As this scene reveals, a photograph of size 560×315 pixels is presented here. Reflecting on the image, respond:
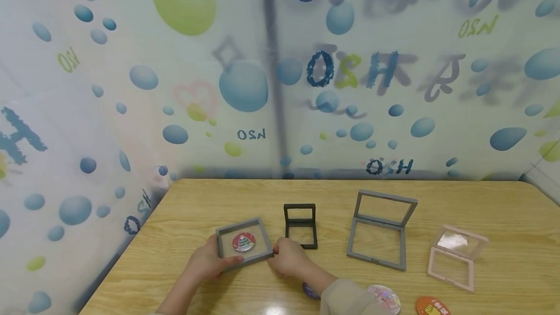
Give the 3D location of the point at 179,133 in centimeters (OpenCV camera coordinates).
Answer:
(-28.0, -7.5, 64.8)

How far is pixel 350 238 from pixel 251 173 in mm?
367

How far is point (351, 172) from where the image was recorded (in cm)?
70.5

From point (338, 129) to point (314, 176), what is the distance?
190 millimetres

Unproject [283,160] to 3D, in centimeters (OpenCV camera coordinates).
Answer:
(1.1, 0.9, 69.7)

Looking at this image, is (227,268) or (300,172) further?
(300,172)

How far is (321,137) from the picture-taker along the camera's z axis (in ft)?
2.123

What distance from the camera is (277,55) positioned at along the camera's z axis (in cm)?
50.8

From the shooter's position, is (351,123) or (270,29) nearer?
(270,29)

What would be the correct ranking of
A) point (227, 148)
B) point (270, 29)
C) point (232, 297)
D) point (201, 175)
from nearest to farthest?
point (232, 297) → point (270, 29) → point (227, 148) → point (201, 175)

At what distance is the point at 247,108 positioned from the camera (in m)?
0.591

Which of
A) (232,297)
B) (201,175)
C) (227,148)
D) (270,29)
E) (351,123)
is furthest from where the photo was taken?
(201,175)

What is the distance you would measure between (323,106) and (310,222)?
0.320 meters

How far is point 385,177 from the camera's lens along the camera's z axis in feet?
2.267

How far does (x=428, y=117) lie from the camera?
1.903ft

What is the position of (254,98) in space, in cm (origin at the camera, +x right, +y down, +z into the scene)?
(-6.3, -16.0, 57.2)

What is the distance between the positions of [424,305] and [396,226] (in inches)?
6.85

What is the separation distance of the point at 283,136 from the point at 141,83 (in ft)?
1.231

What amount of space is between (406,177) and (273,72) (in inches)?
19.59

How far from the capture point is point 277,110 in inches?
23.29

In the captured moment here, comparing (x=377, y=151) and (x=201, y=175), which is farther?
(x=201, y=175)

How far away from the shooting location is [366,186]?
0.645 metres

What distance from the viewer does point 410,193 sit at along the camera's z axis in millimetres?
604
